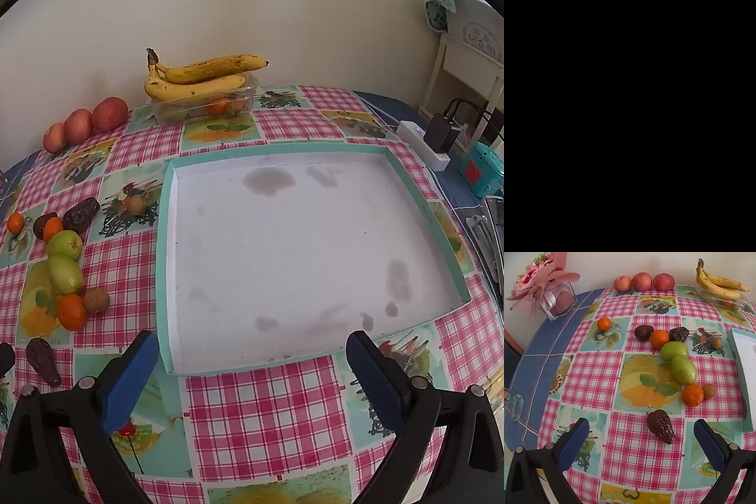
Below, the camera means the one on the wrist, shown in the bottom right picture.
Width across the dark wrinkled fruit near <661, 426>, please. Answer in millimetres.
31
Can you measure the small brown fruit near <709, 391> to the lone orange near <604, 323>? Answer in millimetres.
272
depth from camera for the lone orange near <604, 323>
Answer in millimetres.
276
